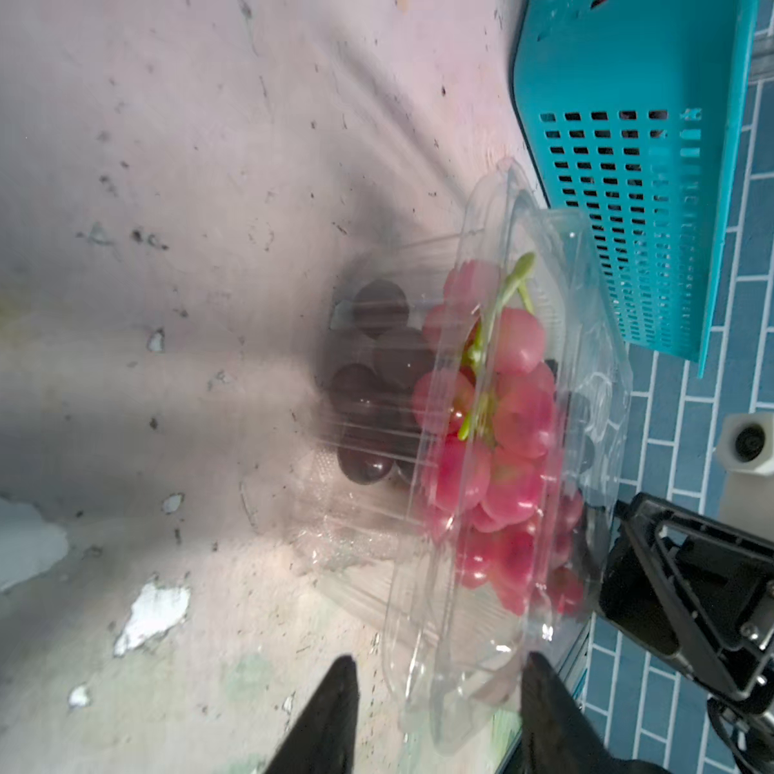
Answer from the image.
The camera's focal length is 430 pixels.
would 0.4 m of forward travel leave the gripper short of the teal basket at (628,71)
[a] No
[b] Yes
[a]
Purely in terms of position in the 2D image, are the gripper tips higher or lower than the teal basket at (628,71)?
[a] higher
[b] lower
[b]
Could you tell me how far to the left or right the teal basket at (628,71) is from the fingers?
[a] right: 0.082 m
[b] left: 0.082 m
[a]
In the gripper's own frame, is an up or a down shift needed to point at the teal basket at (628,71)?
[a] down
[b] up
[b]
